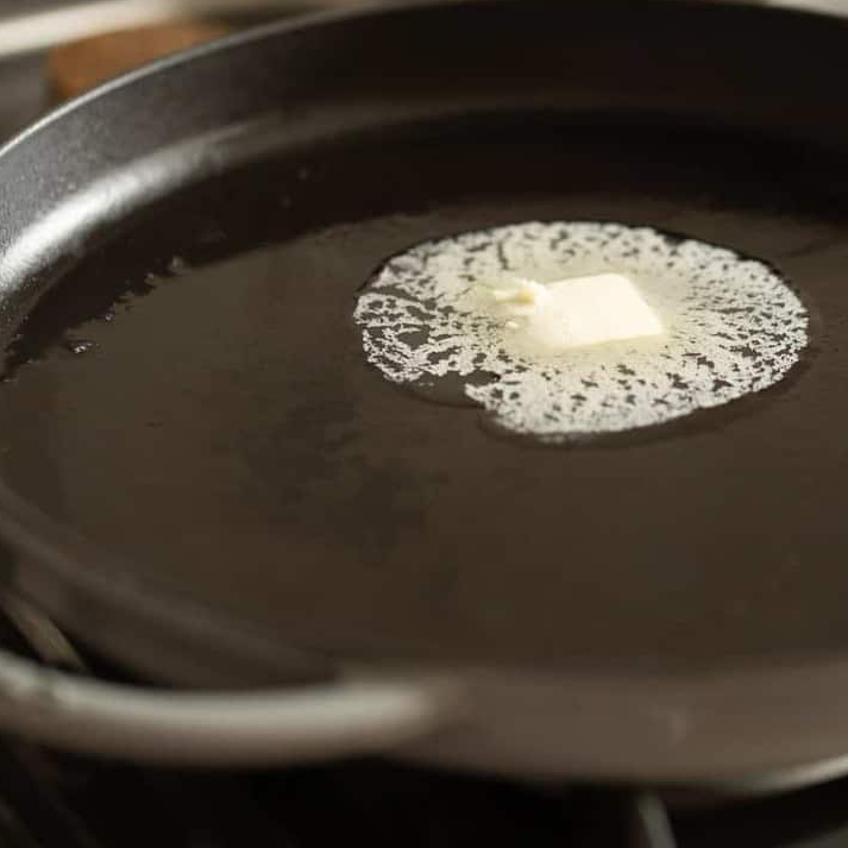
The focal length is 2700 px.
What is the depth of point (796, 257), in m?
0.643
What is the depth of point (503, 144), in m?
0.700
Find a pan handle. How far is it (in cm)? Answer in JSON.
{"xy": [99, 702], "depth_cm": 44.2}
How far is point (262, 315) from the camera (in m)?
0.619
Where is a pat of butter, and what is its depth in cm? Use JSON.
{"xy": [577, 311], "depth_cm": 60.9}
